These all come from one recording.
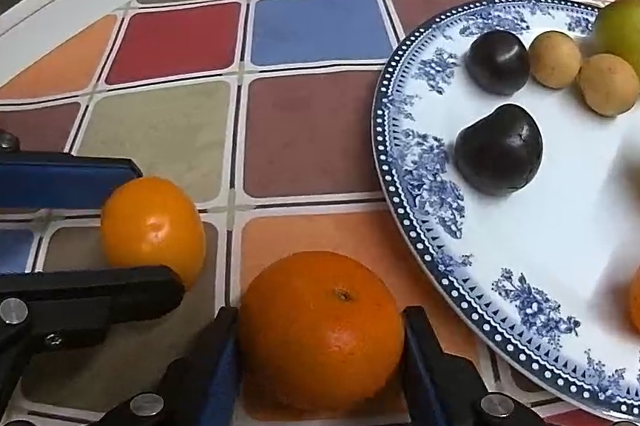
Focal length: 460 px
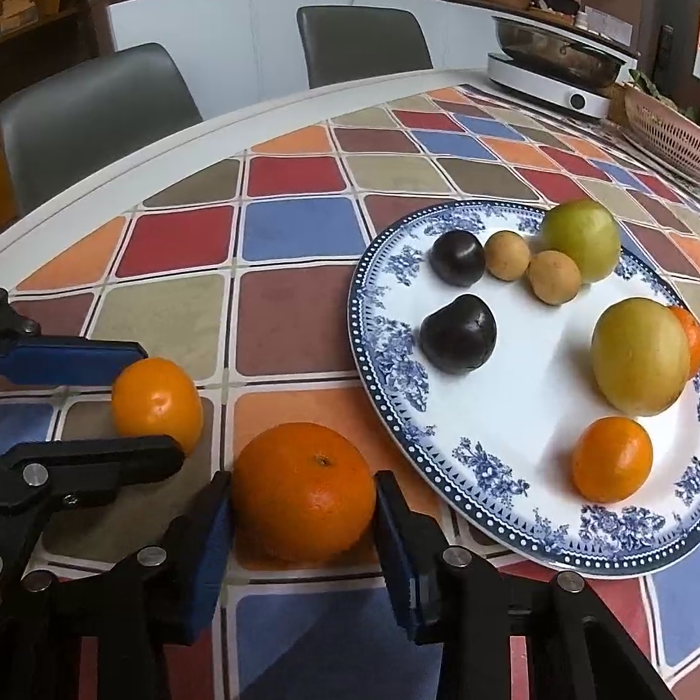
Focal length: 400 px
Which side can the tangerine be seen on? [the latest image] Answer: Left.
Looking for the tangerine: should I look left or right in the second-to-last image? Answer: Left.
